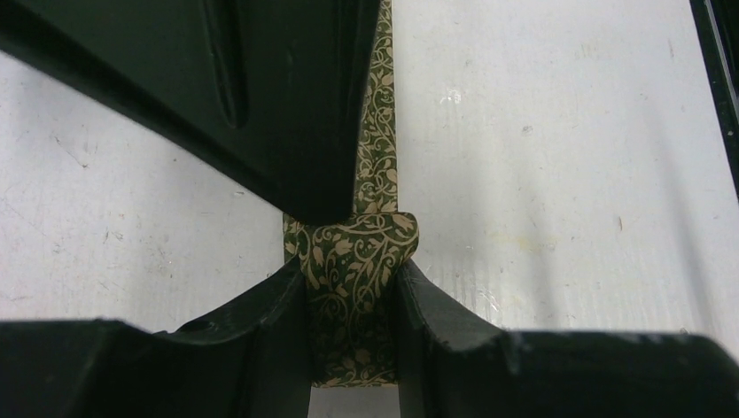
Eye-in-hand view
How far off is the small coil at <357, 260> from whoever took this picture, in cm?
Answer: 11.8
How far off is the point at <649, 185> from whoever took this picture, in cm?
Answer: 17.1
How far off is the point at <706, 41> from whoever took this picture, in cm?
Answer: 19.1
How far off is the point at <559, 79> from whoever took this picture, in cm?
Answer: 18.2
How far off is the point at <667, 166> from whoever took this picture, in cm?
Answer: 17.4
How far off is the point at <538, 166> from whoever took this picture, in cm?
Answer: 17.1
